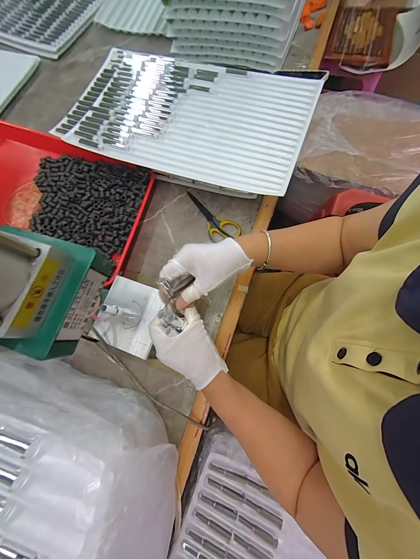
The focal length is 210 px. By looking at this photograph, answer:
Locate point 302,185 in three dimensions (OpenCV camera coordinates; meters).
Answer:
(0.345, -0.350, 0.793)

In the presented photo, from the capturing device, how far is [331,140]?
29.81 inches

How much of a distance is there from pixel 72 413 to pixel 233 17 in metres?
0.870

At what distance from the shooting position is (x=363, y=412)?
0.184 meters

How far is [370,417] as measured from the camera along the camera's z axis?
0.581 ft

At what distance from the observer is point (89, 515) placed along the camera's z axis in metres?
0.229

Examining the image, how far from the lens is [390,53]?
84.7cm

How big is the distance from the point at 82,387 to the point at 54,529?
16.0 centimetres

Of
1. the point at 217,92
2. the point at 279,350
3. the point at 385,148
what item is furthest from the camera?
the point at 385,148

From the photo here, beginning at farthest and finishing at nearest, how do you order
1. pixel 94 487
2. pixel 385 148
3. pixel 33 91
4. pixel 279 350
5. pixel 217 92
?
pixel 385 148, pixel 33 91, pixel 217 92, pixel 279 350, pixel 94 487

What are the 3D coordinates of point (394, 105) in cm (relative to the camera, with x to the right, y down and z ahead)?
(68.6, -64.5, 78.9)

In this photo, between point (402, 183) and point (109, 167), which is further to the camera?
point (402, 183)

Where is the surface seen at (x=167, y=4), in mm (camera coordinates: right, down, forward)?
(-106, -676, 522)

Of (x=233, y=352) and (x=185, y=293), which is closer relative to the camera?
(x=185, y=293)

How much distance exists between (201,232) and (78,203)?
0.915 feet

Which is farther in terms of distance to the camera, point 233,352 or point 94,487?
point 233,352

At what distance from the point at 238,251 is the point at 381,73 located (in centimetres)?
119.3

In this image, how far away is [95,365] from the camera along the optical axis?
416 millimetres

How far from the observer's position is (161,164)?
0.436m

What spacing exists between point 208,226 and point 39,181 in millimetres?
389

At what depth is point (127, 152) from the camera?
0.452m

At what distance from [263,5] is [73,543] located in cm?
96.9

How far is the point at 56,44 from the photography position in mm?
678
